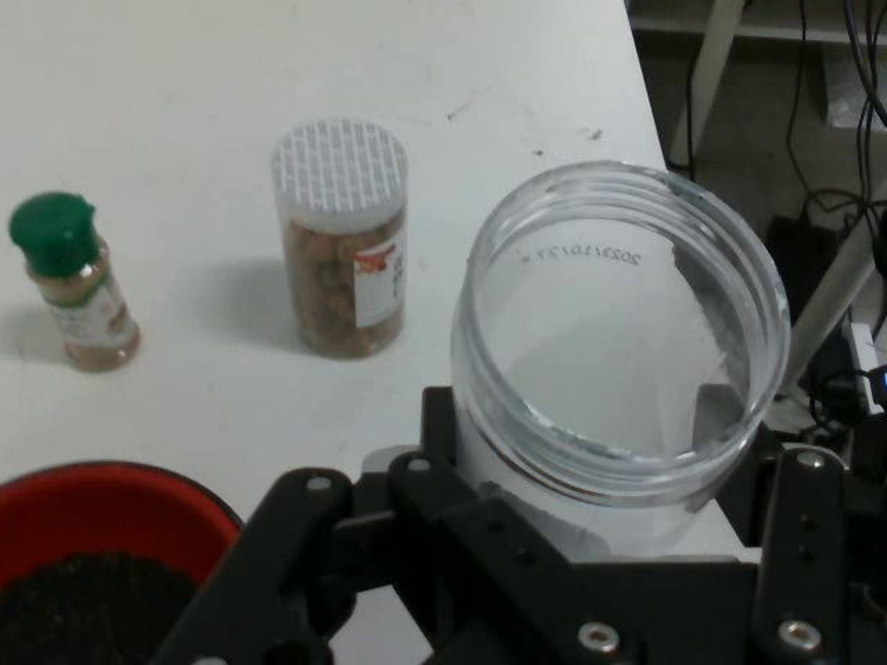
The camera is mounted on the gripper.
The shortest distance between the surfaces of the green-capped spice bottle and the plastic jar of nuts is 8 centimeters.
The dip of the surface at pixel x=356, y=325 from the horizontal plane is 89 degrees.
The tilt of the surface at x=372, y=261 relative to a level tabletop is 89 degrees.
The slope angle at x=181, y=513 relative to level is 70 degrees.
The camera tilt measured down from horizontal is 53 degrees.
